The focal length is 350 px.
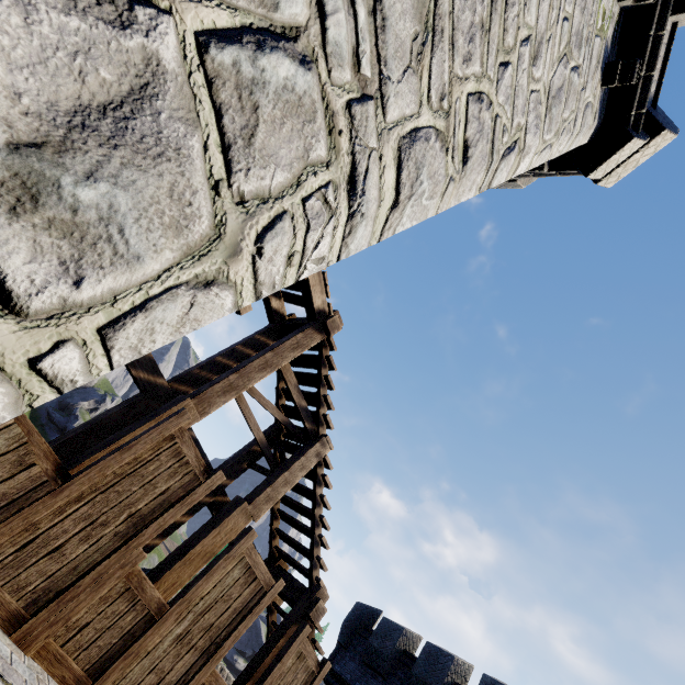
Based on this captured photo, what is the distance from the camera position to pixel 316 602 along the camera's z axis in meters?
6.45

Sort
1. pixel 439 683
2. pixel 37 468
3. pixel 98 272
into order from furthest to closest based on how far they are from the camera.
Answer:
pixel 439 683 → pixel 37 468 → pixel 98 272

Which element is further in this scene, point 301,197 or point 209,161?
point 301,197

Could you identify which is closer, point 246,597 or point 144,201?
point 144,201

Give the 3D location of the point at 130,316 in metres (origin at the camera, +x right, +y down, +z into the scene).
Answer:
(-0.75, -0.09, 1.24)

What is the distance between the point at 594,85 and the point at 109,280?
711 centimetres

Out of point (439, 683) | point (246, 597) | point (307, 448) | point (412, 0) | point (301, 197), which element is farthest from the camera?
point (439, 683)

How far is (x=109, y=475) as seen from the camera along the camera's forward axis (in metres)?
3.70

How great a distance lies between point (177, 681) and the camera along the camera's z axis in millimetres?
4219

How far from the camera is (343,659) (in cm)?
1561

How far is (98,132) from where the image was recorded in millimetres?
1022

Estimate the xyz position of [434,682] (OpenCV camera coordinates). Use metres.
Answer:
(3.26, 12.10, 12.45)

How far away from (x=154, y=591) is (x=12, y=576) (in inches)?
54.0

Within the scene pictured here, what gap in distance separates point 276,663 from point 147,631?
225 centimetres

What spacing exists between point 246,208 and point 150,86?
1.53ft

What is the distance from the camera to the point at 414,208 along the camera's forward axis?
2.47 m

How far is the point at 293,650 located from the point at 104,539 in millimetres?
3538

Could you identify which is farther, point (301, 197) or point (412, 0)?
point (412, 0)

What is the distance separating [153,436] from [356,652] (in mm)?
17444

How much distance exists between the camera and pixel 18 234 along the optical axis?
3.10 ft

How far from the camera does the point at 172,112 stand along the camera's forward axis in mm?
1152

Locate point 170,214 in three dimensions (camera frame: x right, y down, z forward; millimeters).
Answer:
(-595, -443, 1221)

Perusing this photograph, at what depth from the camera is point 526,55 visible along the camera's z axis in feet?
10.3
